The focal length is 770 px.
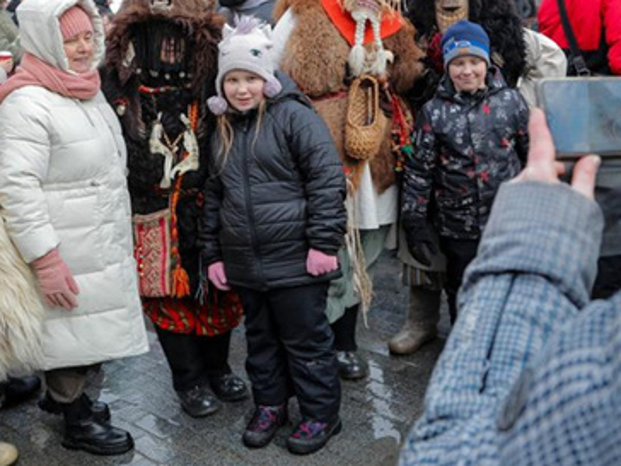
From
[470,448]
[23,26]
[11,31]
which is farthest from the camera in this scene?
[11,31]

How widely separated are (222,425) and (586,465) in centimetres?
314

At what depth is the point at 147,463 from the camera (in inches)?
135

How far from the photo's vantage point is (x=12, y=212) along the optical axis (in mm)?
3064

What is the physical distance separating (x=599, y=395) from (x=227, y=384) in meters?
3.39

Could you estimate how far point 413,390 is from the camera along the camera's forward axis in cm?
402

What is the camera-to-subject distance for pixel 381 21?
4023mm

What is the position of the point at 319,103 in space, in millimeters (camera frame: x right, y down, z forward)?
(49, -660, 3895)

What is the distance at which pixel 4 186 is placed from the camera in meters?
3.06

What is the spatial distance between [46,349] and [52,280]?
332mm

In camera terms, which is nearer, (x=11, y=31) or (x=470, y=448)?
(x=470, y=448)

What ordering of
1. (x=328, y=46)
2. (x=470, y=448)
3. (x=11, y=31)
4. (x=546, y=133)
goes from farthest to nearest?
(x=11, y=31) → (x=328, y=46) → (x=546, y=133) → (x=470, y=448)

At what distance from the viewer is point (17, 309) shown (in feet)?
10.2

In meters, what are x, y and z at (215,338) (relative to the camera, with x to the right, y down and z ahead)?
(-0.49, 0.55, 4.01)

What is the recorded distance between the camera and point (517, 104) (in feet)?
12.3

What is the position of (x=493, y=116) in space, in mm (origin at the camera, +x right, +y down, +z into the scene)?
(897, -567, 3728)

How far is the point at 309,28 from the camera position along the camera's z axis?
3854mm

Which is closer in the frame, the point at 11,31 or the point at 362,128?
the point at 362,128

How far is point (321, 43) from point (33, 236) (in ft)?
5.55

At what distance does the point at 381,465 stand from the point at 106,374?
1772 millimetres

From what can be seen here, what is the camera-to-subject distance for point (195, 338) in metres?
3.93

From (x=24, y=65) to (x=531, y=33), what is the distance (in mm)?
2748

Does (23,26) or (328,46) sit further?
(328,46)
